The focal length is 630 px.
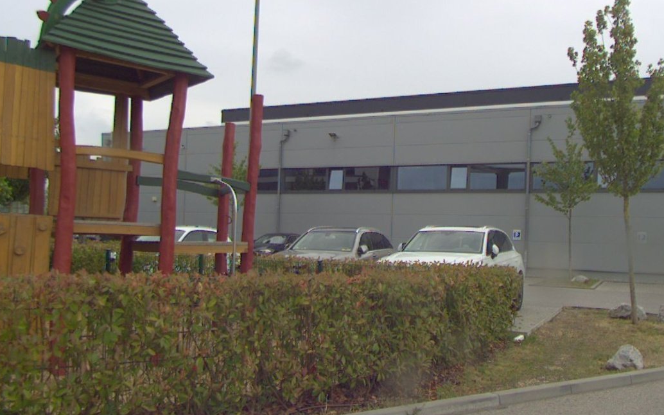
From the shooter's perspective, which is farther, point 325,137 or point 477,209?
point 325,137

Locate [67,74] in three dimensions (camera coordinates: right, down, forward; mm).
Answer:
(-3233, -1561, 7816)

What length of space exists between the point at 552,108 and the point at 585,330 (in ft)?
58.5

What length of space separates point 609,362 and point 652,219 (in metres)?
19.4

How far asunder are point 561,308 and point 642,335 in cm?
360

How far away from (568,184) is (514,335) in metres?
13.9

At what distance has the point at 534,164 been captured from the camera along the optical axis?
22.8m

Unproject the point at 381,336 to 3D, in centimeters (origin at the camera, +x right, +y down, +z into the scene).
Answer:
(43, 108, 542)

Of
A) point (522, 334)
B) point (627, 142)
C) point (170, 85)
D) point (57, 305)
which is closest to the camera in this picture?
point (57, 305)

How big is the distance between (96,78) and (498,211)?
21149mm

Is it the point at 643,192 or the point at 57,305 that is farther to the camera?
the point at 643,192

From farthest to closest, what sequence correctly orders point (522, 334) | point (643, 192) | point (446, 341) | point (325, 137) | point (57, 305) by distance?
point (325, 137)
point (643, 192)
point (522, 334)
point (446, 341)
point (57, 305)

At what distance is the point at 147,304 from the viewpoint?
4239mm

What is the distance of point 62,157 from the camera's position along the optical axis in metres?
6.70

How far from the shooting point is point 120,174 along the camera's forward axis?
846 cm

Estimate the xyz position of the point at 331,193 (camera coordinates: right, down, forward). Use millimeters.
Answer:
(-53, -656, 30318)

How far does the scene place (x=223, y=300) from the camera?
469cm

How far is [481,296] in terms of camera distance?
306 inches

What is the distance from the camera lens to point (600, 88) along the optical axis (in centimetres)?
1131

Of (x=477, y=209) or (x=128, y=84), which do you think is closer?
(x=128, y=84)

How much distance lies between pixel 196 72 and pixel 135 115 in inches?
56.7

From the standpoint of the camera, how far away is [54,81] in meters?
6.70

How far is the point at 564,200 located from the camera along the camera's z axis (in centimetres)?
2561
